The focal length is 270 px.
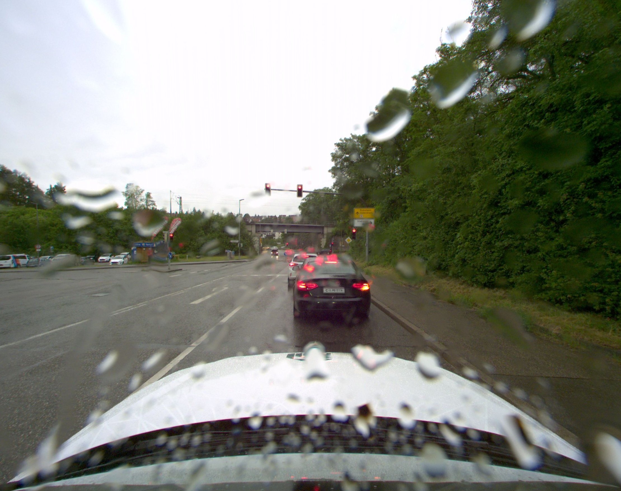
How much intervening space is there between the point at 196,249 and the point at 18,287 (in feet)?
151

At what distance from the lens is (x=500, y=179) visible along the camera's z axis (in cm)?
765

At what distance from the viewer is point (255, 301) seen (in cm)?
820

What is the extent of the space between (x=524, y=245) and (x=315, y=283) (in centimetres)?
510

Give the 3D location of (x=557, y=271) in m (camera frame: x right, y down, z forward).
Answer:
(5.03, 0.52, 5.64)

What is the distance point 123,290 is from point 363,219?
16.2 metres

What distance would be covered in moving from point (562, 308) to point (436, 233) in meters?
5.80

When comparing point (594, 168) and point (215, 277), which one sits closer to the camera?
point (594, 168)

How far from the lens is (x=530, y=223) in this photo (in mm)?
6395

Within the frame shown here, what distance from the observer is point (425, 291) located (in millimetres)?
9818

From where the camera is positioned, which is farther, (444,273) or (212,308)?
(444,273)

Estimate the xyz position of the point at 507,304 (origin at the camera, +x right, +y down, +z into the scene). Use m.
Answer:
(4.63, 1.37, 6.48)

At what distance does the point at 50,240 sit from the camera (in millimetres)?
56685

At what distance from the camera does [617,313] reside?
14.9ft

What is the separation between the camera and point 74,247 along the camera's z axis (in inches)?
2148

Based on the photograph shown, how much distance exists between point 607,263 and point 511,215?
7.59 ft

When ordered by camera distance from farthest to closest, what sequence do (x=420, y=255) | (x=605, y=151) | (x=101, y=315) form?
(x=420, y=255) > (x=101, y=315) > (x=605, y=151)

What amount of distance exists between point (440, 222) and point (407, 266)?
3.24 meters

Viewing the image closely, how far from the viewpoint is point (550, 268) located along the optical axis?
5799 millimetres

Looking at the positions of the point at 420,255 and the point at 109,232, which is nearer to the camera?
the point at 420,255

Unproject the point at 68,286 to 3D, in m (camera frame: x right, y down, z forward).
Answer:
(-11.85, 1.99, 12.97)

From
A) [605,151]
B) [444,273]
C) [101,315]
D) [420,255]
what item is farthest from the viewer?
[420,255]

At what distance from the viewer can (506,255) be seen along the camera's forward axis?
7395 mm
